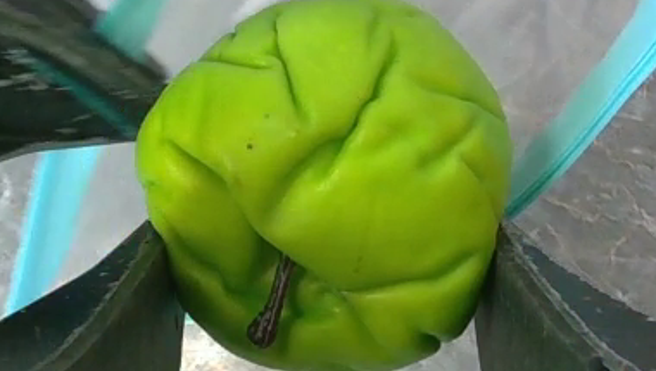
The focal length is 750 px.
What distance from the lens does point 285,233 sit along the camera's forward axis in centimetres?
11.3

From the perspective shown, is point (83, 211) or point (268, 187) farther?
point (83, 211)

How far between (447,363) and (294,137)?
0.196 metres

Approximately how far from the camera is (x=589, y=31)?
0.951ft

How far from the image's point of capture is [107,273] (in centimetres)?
11.0

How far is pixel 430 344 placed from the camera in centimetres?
12.3

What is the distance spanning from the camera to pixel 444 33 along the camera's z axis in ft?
0.411

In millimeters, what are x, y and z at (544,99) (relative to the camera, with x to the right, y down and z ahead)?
(85, -34, 290)

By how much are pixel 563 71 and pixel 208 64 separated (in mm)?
205

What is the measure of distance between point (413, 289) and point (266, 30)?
48mm

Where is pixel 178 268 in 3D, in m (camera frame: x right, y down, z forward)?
(-0.025, 0.014, 0.125)

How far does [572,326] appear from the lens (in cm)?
8.8

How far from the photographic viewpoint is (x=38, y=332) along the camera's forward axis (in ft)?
0.288

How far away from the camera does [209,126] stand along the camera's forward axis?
114 millimetres

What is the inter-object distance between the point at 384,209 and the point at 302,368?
0.114ft

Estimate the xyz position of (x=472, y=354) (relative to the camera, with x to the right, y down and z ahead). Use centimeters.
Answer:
(5.4, 6.3, 28.2)

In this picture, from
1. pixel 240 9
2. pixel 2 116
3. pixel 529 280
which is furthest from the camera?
pixel 240 9

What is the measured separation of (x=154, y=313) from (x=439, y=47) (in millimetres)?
61

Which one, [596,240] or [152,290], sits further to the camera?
[596,240]

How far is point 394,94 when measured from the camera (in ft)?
0.370

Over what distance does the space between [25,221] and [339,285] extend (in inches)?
10.75

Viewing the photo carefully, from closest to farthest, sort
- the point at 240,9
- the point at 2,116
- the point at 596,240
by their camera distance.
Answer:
1. the point at 2,116
2. the point at 596,240
3. the point at 240,9
